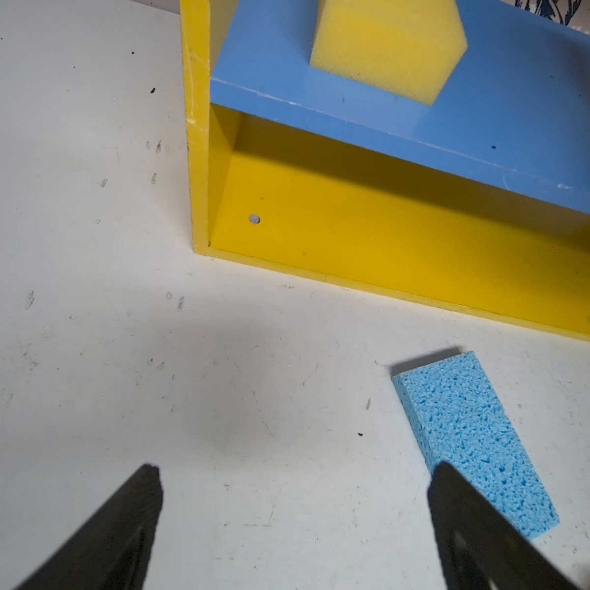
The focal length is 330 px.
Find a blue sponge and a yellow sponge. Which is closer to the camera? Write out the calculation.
Blue sponge: at (463, 431), depth ≈ 24.2 cm
Yellow sponge: at (388, 44), depth ≈ 16.1 cm
Depths: 16.1 < 24.2
Answer: yellow sponge
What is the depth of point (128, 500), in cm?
7.9
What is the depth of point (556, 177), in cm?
17.9
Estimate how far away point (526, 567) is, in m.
0.061
